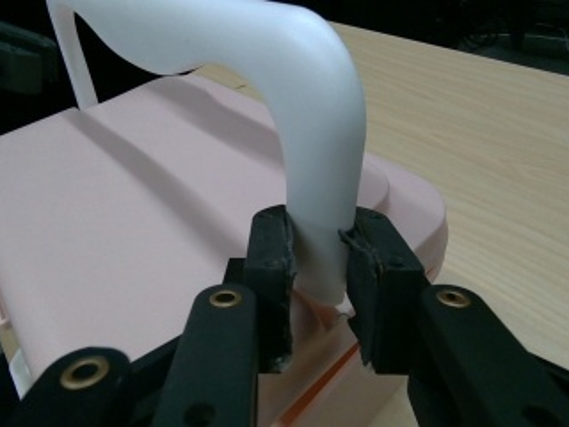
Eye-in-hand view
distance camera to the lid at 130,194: 17.0 cm
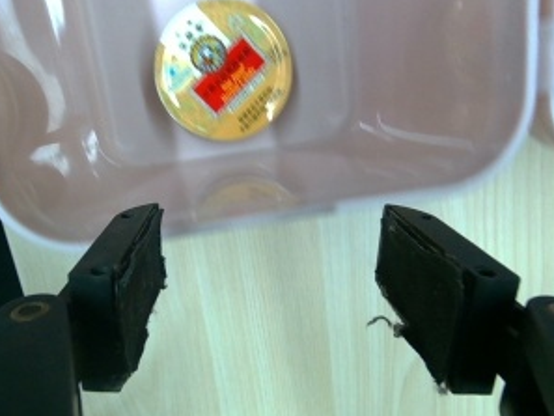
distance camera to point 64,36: 20.5 cm
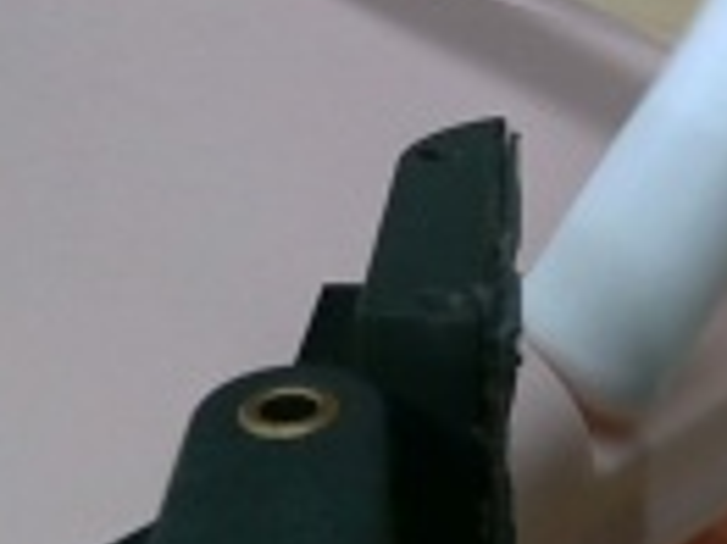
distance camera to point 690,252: 11.5 cm
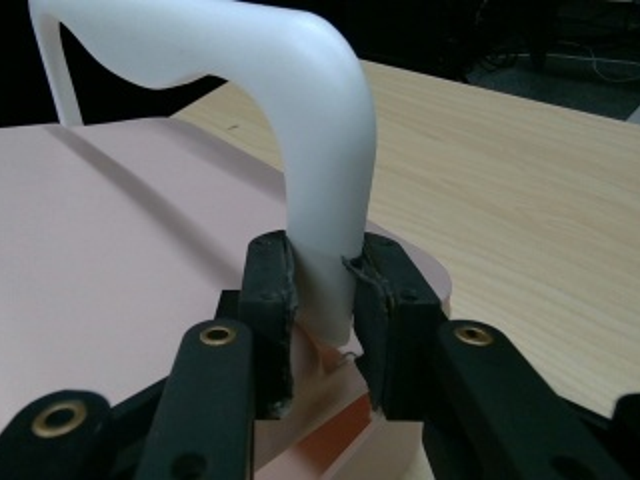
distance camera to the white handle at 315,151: 8.3 cm
